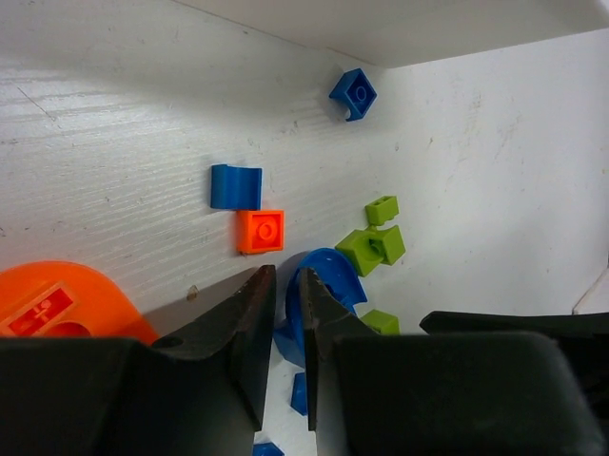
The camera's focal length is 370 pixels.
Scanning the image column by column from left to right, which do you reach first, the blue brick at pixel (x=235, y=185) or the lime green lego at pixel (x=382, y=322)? The blue brick.
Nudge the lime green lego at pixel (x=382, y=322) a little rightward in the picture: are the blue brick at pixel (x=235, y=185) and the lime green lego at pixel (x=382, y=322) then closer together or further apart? Further apart.
